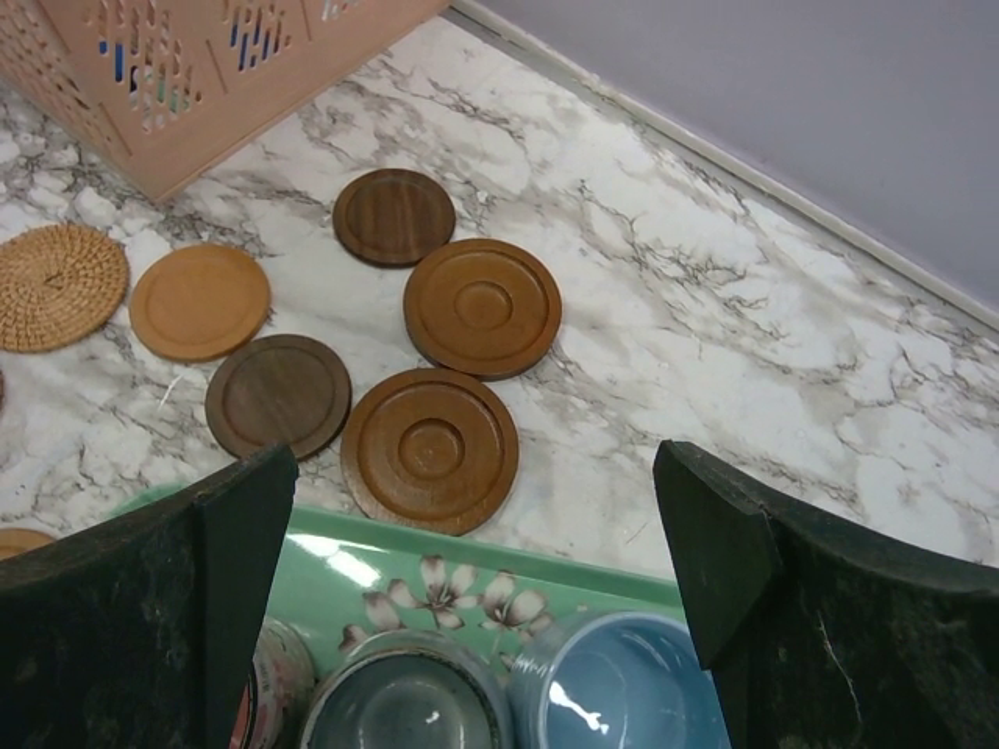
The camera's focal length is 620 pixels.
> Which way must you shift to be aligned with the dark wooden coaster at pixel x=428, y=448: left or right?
Left.
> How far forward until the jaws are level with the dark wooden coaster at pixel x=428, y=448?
13.0cm.
